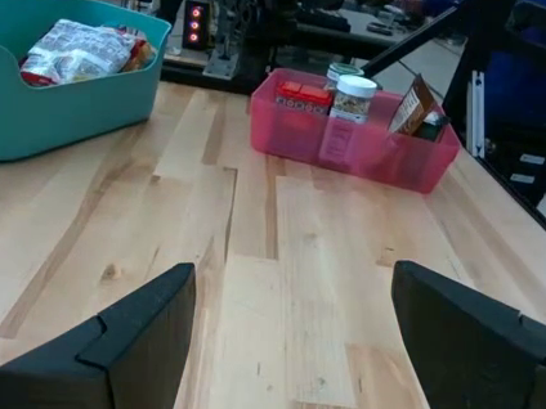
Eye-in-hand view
The range from the camera to the spot at pixel (291, 399) is 0.244 metres.
The spot at pixel (438, 291) appears at a camera distance of 0.086 metres.
The spot at pixel (358, 19) sits 1.320 metres from the camera.
The real-world distance between the spot at pixel (291, 399) and the spot at pixel (313, 259) is approximately 0.138 metres.
From the viewpoint of this photo, the spot at pixel (313, 259) is 0.362 metres away.
The spot at pixel (376, 359) lies at roughly 0.281 metres from the camera.
Of the pair the spot at pixel (259, 225) and the spot at pixel (429, 157), the one farther out is the spot at pixel (429, 157).
